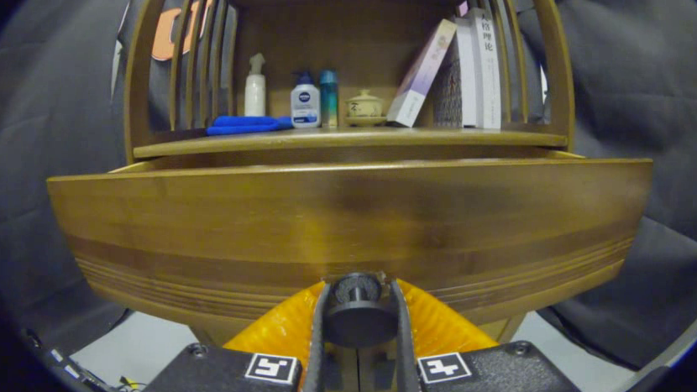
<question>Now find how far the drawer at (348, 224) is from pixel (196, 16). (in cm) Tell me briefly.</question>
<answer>About 49.9 centimeters, straight-line.</answer>
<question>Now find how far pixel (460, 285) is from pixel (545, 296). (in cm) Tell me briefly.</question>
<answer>About 9.7 centimeters, straight-line.</answer>
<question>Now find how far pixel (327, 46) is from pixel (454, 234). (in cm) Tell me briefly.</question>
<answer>About 59.0 centimeters, straight-line.</answer>
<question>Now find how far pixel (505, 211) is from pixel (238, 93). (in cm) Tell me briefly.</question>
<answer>About 63.0 centimeters, straight-line.</answer>
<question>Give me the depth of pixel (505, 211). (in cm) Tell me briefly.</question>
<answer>That's 13.3 centimeters.</answer>
